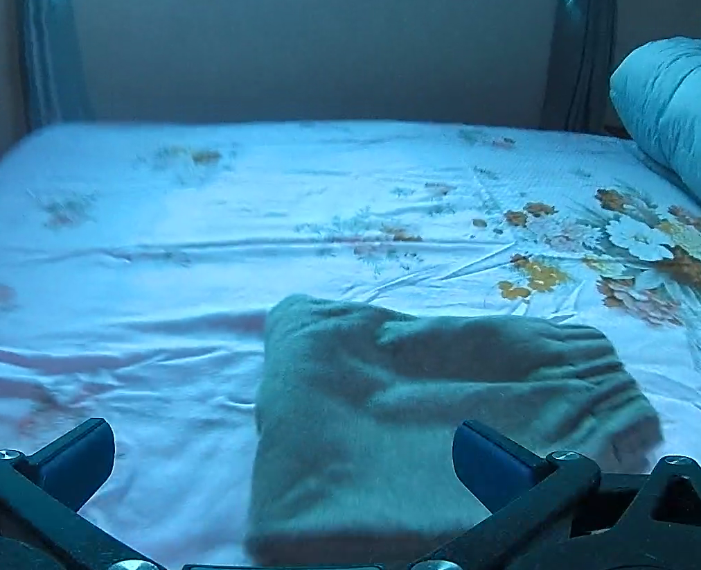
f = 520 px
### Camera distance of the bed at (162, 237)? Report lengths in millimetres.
668 mm.

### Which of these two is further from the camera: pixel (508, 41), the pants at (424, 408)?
Pixel (508, 41), by depth.

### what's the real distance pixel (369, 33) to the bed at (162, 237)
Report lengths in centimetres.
approx 111.1 cm

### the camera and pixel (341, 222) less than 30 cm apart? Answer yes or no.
no

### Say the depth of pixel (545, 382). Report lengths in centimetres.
Somewhere near 38.2 cm.

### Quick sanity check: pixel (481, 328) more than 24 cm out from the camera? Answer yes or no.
yes

